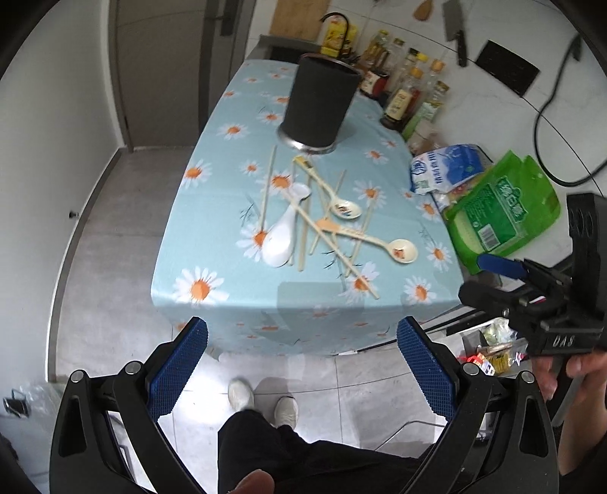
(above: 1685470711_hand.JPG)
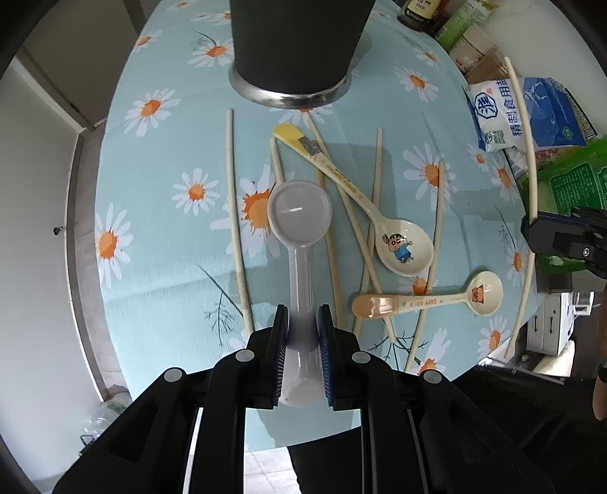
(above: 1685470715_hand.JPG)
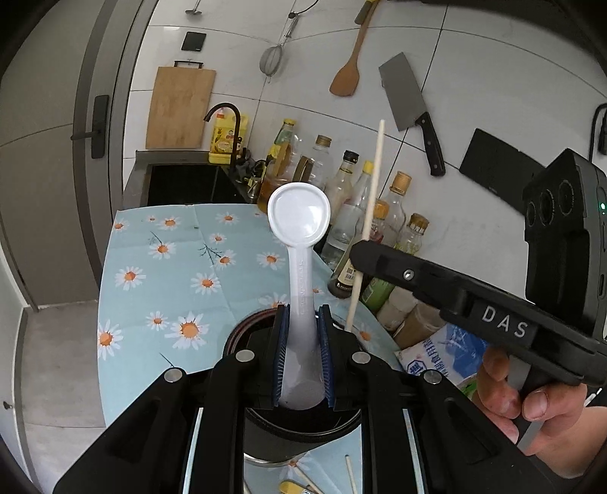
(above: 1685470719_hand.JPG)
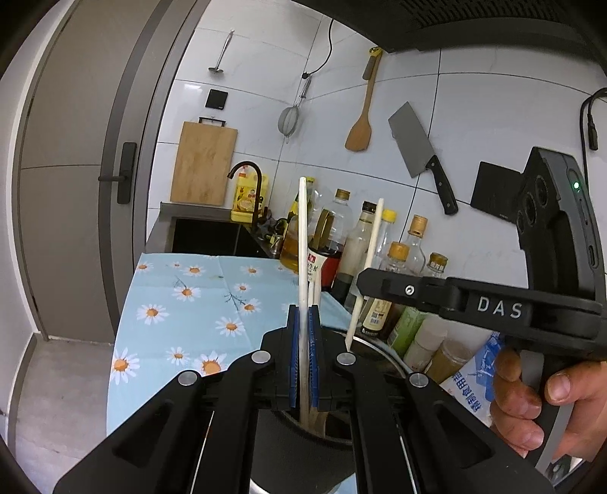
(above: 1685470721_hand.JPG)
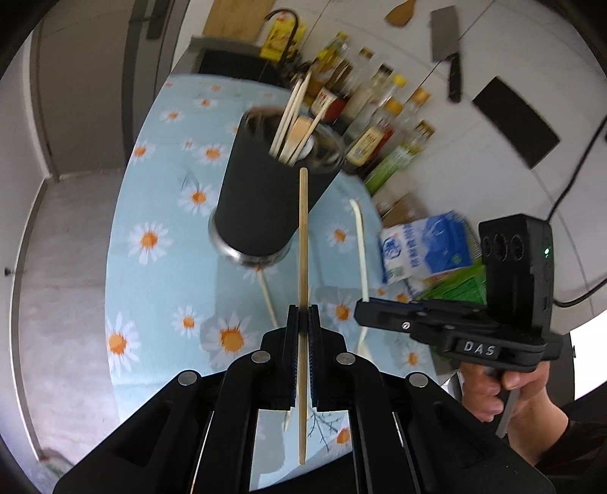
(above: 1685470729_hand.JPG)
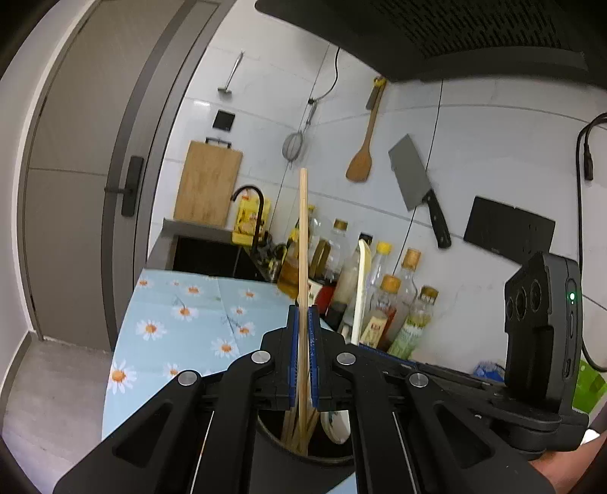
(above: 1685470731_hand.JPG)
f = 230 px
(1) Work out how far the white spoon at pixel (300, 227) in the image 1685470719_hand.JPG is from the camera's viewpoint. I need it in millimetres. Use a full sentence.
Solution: The camera sees the white spoon at pixel (300, 227) in the image 1685470719_hand.JPG at a depth of 132 millimeters.
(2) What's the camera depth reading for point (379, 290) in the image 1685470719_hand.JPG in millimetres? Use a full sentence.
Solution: Point (379, 290) in the image 1685470719_hand.JPG is at a depth of 422 millimeters.
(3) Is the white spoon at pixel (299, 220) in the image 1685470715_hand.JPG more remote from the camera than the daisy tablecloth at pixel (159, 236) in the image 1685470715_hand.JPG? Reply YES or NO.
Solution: NO
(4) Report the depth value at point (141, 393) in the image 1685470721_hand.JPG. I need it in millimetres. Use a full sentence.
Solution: Seen from the camera, point (141, 393) in the image 1685470721_hand.JPG lies at a depth of 196 millimeters.
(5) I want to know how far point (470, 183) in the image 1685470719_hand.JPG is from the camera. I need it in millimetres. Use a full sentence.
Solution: The distance between the lens and point (470, 183) in the image 1685470719_hand.JPG is 308 millimeters.
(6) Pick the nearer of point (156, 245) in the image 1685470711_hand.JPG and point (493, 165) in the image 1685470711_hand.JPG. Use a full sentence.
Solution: Comparing how far point (156, 245) in the image 1685470711_hand.JPG and point (493, 165) in the image 1685470711_hand.JPG are from the camera, the nearer is point (493, 165) in the image 1685470711_hand.JPG.
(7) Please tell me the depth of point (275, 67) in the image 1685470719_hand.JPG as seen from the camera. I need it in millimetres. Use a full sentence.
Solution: The distance from the camera to point (275, 67) in the image 1685470719_hand.JPG is 690 millimeters.
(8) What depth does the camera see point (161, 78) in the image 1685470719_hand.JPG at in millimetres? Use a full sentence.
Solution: The distance between the lens and point (161, 78) in the image 1685470719_hand.JPG is 594 millimeters.
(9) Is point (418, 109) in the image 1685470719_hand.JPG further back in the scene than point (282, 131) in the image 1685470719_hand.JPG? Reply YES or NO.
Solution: NO
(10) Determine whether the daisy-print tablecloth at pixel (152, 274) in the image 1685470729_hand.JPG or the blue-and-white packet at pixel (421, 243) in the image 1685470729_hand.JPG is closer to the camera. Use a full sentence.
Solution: Looking at the daisy-print tablecloth at pixel (152, 274) in the image 1685470729_hand.JPG and the blue-and-white packet at pixel (421, 243) in the image 1685470729_hand.JPG, what sits nearer the lens is the daisy-print tablecloth.
